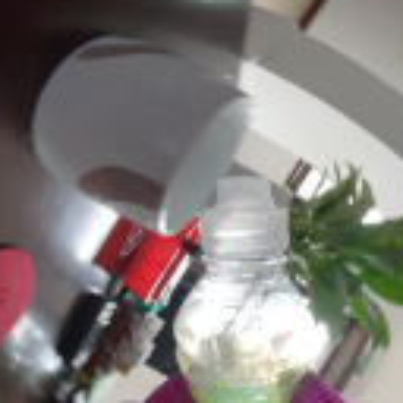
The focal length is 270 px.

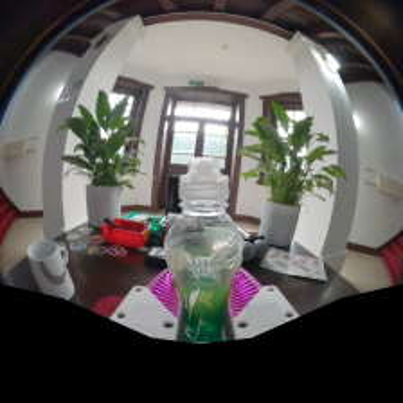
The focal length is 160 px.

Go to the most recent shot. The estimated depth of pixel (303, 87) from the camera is one hundred seven centimetres.
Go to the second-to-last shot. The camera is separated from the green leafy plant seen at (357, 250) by forty-two centimetres.
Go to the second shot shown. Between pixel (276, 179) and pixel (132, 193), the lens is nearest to pixel (276, 179).
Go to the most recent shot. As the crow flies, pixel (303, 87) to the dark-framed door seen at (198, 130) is two hundred seventy-one centimetres.
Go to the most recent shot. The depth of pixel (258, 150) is sixty-eight centimetres.
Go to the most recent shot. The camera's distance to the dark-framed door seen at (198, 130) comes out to three hundred forty-seven centimetres.
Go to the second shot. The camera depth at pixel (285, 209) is fifty centimetres.
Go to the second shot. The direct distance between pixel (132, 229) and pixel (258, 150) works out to sixty-three centimetres.
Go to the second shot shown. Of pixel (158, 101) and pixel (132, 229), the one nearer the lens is pixel (132, 229).
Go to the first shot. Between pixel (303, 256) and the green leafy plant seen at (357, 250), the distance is eleven centimetres.
